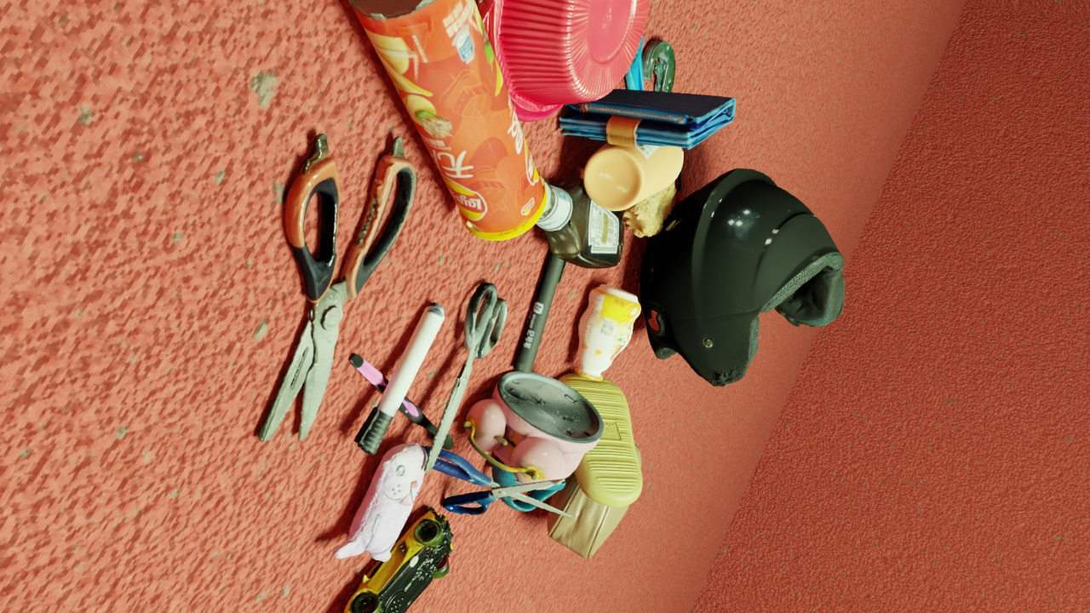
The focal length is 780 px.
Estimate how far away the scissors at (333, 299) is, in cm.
52.2
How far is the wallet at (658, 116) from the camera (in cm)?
71.1
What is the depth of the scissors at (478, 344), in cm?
69.8
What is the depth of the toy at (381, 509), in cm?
65.8
